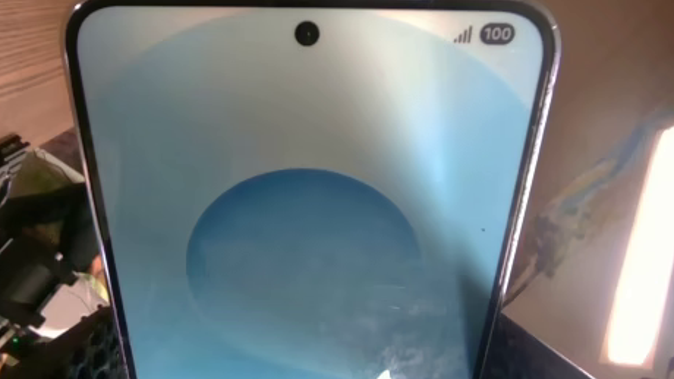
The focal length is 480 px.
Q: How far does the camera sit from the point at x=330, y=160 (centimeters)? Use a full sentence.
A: In camera coordinates, the point at x=330, y=160 has a depth of 7.4 centimeters.
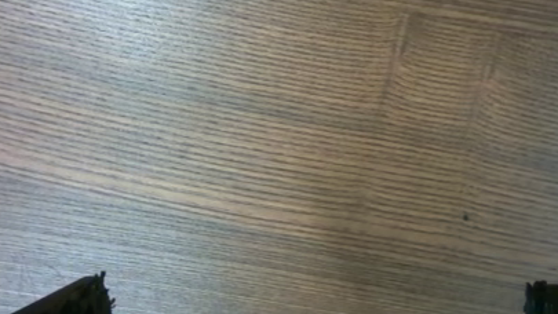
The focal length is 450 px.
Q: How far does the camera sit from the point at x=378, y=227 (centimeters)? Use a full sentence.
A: In camera coordinates, the point at x=378, y=227 has a depth of 19.1 centimeters.
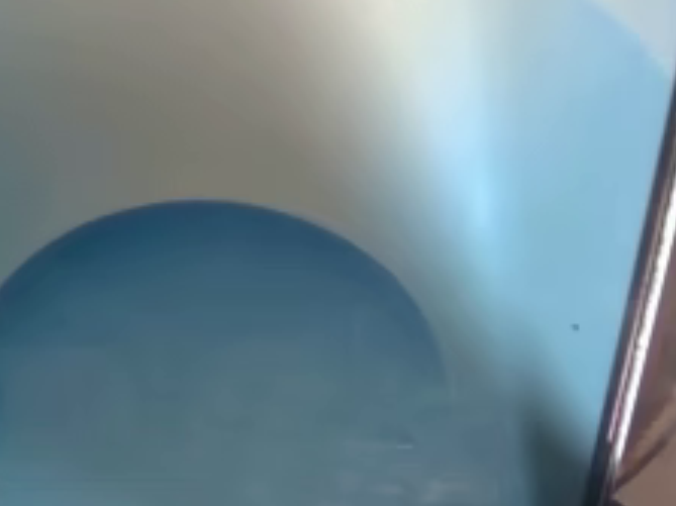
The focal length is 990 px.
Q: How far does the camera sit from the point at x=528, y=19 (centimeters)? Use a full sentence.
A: In camera coordinates, the point at x=528, y=19 has a depth of 7.1 centimeters.
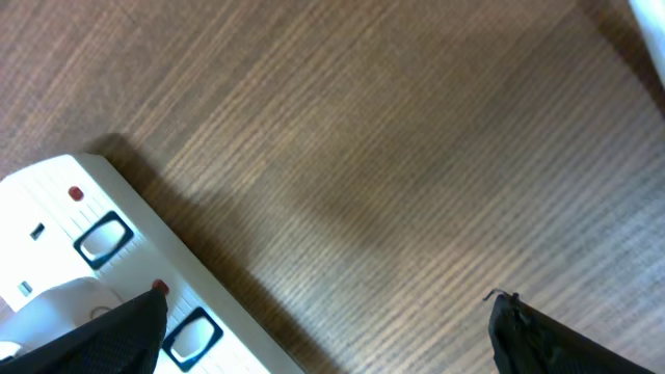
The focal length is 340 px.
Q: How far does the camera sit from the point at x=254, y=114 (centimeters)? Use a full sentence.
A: In camera coordinates, the point at x=254, y=114 has a depth of 14.4 centimeters.
